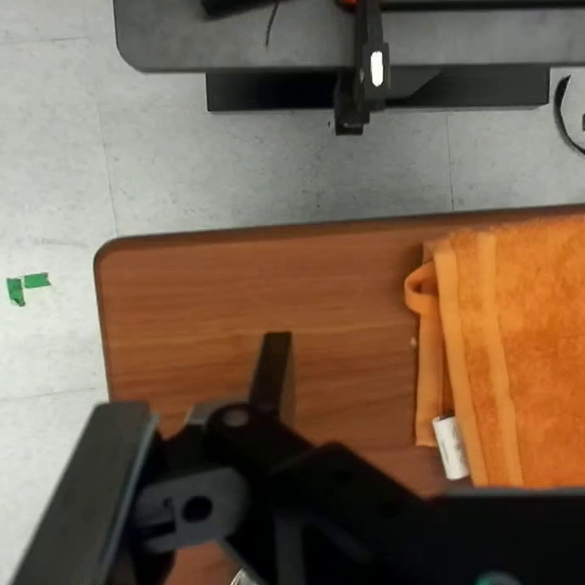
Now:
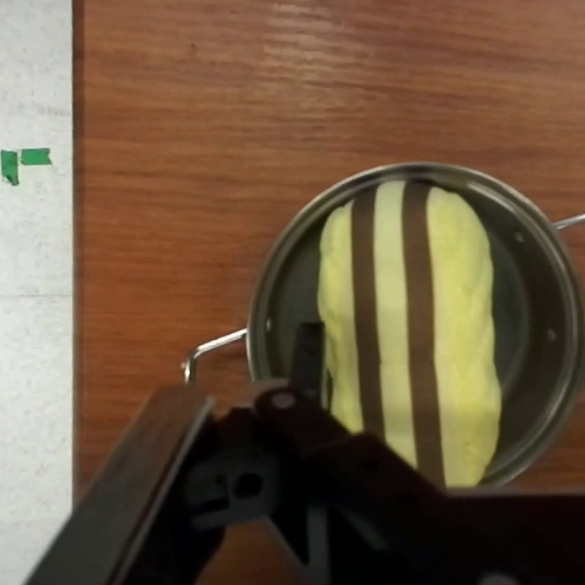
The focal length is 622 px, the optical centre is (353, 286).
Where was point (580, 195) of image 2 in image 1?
hidden
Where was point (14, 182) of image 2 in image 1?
[21, 303]
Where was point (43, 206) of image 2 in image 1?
[48, 320]
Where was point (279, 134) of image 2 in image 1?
hidden
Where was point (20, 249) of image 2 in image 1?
[33, 358]
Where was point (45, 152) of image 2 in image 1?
[44, 275]
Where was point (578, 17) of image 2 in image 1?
[377, 422]
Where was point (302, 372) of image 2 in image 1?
on the gripper
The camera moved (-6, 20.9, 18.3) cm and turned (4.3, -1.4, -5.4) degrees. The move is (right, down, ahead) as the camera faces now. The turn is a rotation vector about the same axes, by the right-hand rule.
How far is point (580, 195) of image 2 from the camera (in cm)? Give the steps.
Match in image 1: hidden, so can't triangulate
Depth by eye ≈ 21.5 cm
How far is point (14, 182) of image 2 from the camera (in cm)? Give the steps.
Match in image 1: (21, 303)
Lens distortion: small
Corrected for the turn = (21, 303) rotated by (-4.3, 1.4, 5.4) degrees = (37, 319)
Parallax in y = 319 − 182 = 137 px
Pixels from centre = 319 − 286 = 33 px
Depth = (focal length × move down − pixels from centre × move ahead) ÷ parallax = (622 × 20.9 − 33 × 18.3) ÷ 137 = (12999.8 − 603.9) ÷ 137 = 12395.9 ÷ 137 = 90.5 cm
